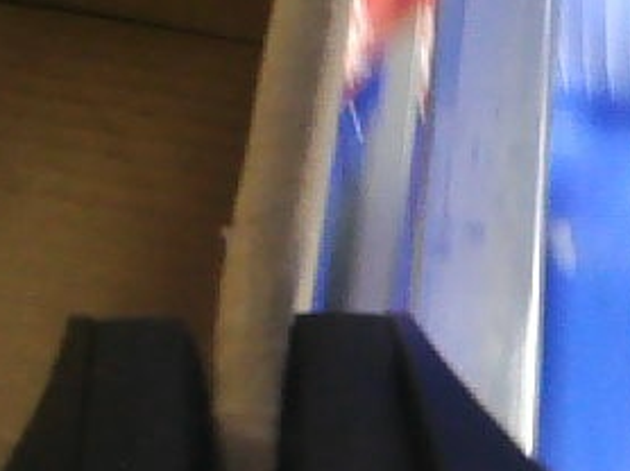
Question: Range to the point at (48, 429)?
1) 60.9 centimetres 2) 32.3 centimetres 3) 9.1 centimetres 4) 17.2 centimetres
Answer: 3

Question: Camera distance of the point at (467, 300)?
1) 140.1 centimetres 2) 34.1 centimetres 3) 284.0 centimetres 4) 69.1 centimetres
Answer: 2

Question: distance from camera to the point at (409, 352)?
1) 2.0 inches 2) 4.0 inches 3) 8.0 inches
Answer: 2

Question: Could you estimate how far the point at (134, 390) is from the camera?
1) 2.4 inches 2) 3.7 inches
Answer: 2

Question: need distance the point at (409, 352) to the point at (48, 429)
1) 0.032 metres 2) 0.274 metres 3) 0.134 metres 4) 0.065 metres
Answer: 1

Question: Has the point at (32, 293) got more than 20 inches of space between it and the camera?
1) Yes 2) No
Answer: 2

